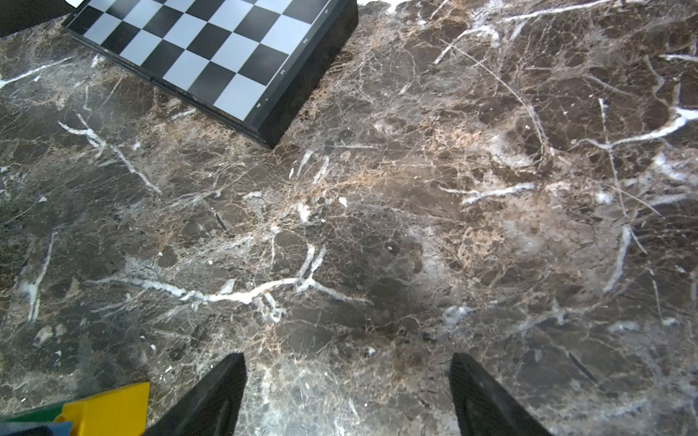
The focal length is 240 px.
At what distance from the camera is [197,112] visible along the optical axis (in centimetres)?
23.4

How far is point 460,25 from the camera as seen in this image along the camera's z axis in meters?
0.214

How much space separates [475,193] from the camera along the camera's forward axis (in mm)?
172

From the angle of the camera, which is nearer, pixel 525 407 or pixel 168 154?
pixel 525 407

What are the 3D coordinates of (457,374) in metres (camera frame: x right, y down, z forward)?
(0.040, 0.051, 0.088)

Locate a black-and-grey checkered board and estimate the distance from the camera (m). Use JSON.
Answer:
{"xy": [211, 49], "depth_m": 0.211}

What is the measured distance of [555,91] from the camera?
18.4 cm

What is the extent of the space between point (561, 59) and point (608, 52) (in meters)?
0.033

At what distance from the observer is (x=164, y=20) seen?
232 mm

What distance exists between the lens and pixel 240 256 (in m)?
0.186

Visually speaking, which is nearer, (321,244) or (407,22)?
(321,244)

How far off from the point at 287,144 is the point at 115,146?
17.7 centimetres

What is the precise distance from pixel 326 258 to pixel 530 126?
174 millimetres

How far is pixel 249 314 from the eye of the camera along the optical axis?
17.3 centimetres

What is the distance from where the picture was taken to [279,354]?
6.39 inches

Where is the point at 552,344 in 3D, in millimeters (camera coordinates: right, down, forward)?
(120, 65, 141)

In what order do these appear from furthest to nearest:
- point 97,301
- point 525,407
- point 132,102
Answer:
point 132,102 > point 97,301 > point 525,407

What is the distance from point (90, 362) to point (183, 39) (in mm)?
257

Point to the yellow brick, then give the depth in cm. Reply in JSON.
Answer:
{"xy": [108, 407], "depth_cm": 14.4}
